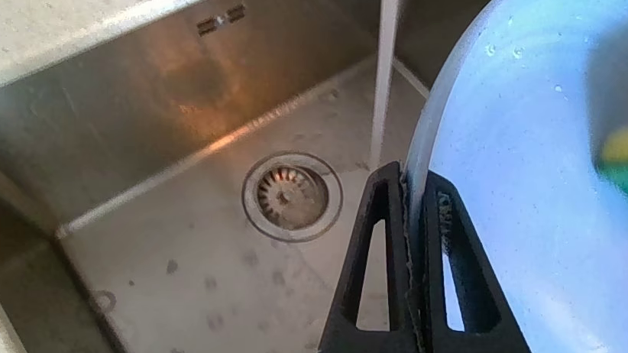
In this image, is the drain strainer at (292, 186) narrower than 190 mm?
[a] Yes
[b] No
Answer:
[a] Yes
